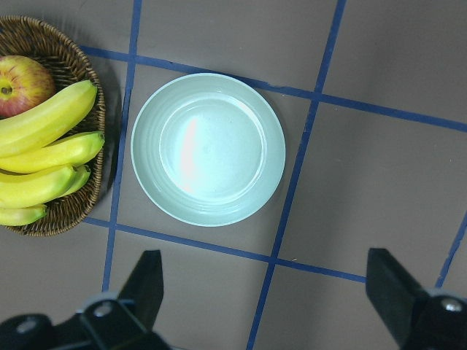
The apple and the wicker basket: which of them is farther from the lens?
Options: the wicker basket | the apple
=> the wicker basket
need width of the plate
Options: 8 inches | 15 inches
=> 8 inches
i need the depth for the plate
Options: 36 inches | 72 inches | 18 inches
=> 18 inches
